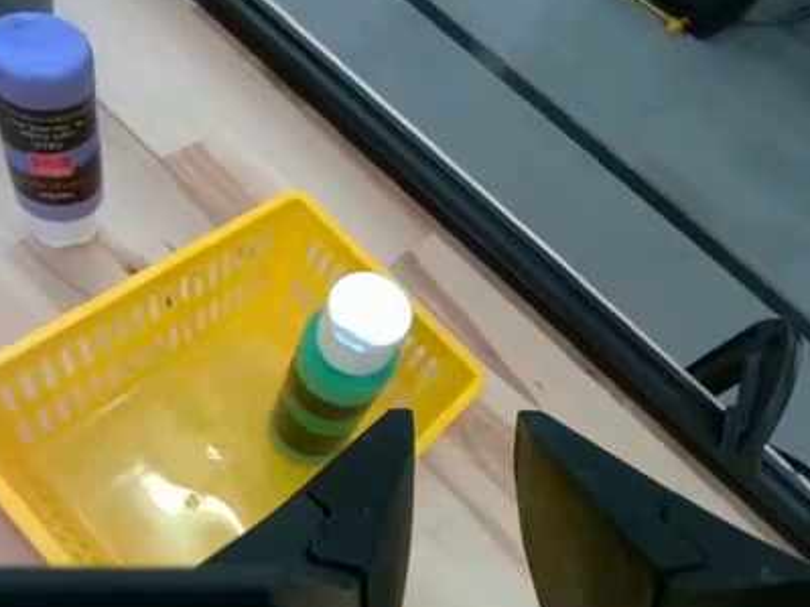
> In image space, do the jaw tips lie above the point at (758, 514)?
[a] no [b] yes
[b]
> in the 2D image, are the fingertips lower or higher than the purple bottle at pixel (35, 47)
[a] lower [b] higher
[a]
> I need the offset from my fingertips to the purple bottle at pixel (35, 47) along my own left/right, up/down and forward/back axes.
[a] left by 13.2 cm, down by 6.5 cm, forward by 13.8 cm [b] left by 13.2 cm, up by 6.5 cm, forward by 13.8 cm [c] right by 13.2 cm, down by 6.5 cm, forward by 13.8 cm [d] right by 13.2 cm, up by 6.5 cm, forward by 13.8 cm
[b]
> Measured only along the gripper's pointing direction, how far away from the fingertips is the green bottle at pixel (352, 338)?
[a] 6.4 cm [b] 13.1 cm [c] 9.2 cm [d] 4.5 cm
[c]
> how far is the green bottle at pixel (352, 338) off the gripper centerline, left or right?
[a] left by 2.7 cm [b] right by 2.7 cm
[a]
